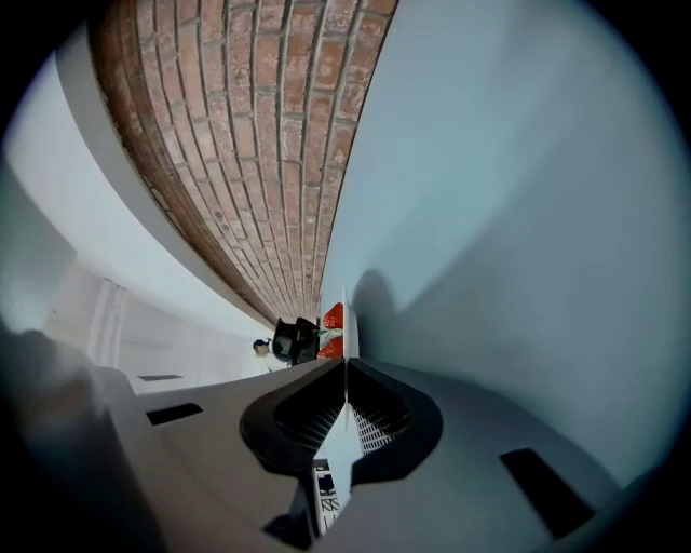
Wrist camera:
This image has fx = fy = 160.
Q: the depth at the spot at (472, 203) (mm)? Roughly is fine.
A: 63
Q: the depth at the spot at (471, 298) (mm)? Roughly is fine.
A: 64
Q: the depth at the spot at (352, 169) (mm)? Roughly is fine.
A: 330
Q: the depth at the spot at (302, 328) (mm)? Roughly is fine.
A: 1194
Q: the depth at the spot at (288, 313) (mm)? Roughly is fine.
A: 1899
Q: the depth at the spot at (472, 239) (mm)? Roughly is fine.
A: 65
Q: Find the distance between the spot at (349, 177) and the camera. Report lengths in mm. Roughly is fine.
A: 356
